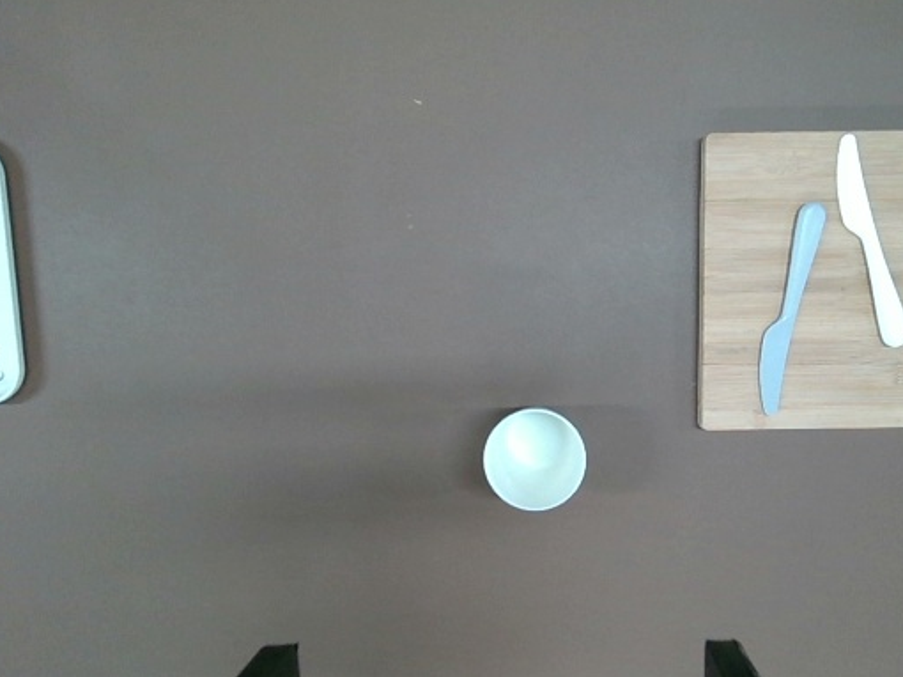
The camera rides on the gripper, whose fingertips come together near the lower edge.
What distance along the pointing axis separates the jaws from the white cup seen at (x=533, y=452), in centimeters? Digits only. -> 40.7
